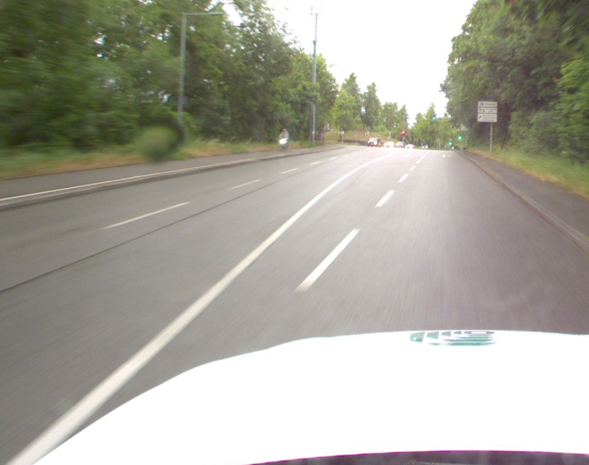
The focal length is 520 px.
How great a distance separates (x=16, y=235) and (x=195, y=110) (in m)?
27.5

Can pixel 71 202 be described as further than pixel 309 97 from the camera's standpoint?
No

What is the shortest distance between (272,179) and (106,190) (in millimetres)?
4586

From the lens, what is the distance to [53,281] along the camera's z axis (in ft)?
21.8

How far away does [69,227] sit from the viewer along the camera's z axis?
10236 millimetres

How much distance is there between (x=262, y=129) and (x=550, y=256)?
146 ft

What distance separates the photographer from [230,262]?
6.78 metres

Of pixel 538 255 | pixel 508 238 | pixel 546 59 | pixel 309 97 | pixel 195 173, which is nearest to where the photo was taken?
pixel 538 255

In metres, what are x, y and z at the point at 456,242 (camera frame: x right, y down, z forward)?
(2.24, 0.19, 7.16)

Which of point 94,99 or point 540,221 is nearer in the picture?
point 540,221

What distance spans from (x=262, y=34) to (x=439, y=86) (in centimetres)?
1488

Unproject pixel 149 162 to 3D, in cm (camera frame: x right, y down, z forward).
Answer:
(-595, -317, 2540)

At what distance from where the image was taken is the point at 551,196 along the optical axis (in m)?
10.7

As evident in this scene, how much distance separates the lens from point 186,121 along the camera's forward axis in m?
33.1

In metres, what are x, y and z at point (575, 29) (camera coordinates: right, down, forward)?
(5.74, -4.06, 9.38)

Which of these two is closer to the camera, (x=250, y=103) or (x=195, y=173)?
(x=195, y=173)

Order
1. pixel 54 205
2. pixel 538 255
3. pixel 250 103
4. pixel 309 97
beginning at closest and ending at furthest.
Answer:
pixel 538 255
pixel 54 205
pixel 250 103
pixel 309 97

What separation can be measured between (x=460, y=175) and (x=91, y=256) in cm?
1376

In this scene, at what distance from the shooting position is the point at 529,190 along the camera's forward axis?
12.0 metres

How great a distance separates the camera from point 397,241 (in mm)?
7357

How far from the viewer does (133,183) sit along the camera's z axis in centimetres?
1806

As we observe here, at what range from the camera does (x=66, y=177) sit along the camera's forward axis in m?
18.4

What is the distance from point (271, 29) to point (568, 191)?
3366 centimetres
